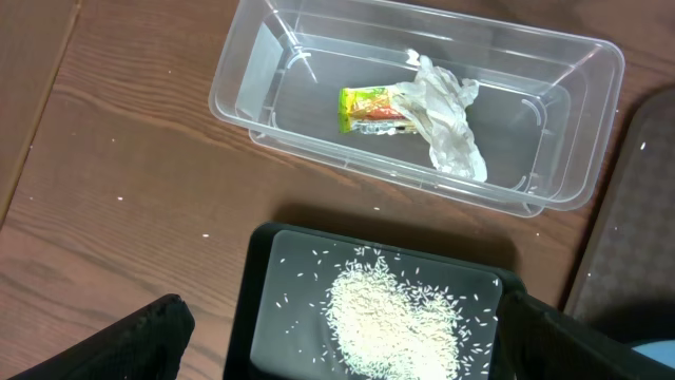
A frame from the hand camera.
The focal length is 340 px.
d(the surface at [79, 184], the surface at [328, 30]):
15.2 inches
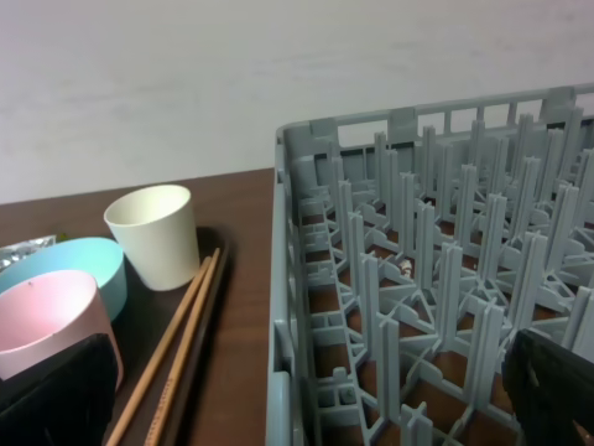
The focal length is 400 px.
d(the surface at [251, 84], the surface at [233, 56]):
1.7 inches
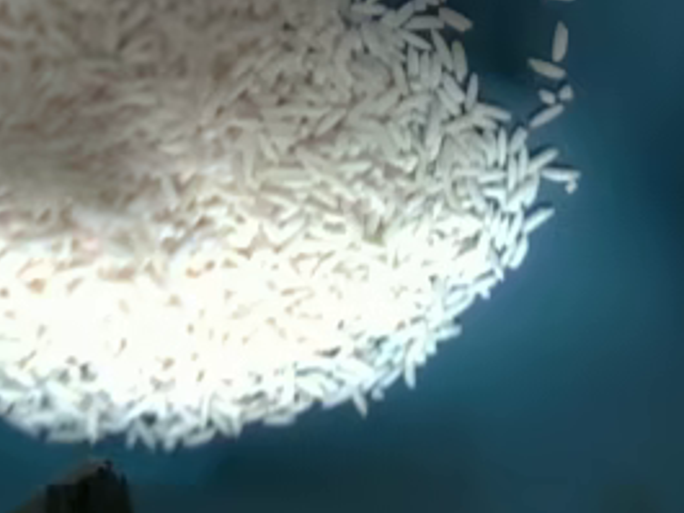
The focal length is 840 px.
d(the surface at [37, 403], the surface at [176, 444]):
1.0 inches
